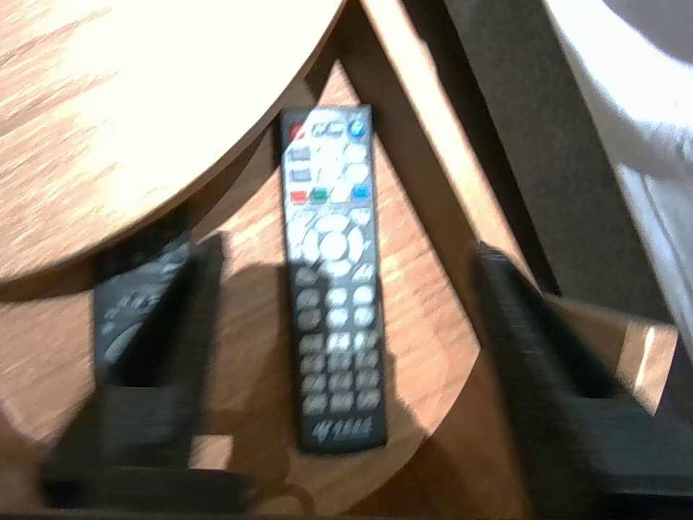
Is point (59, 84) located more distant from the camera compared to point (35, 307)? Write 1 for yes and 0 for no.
0

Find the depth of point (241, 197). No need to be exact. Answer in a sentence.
The distance between the lens and point (241, 197) is 25 centimetres.

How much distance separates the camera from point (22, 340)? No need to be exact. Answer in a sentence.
Seen from the camera, point (22, 340) lies at a depth of 24 centimetres.

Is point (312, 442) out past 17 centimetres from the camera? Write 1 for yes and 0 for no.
1

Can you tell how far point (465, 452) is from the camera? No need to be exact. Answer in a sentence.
Along the camera's viewing axis, point (465, 452) is 24 centimetres out.

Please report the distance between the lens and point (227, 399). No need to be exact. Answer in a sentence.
Relative to the camera, point (227, 399) sits at a depth of 25 centimetres.

